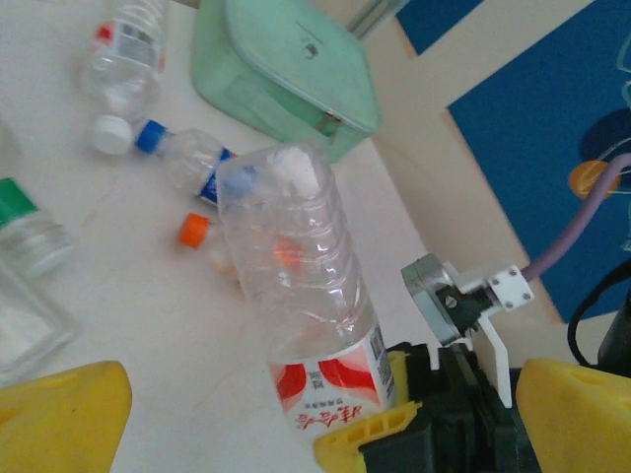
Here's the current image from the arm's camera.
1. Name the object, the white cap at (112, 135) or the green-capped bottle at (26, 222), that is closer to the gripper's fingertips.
the green-capped bottle
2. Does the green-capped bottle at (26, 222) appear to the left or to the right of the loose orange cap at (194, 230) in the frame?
left
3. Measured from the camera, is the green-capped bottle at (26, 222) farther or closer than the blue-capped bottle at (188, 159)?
closer
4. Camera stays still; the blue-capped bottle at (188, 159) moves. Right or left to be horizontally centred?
right
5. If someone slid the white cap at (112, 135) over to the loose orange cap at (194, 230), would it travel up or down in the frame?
down
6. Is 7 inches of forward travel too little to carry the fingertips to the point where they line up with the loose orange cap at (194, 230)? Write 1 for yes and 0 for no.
1
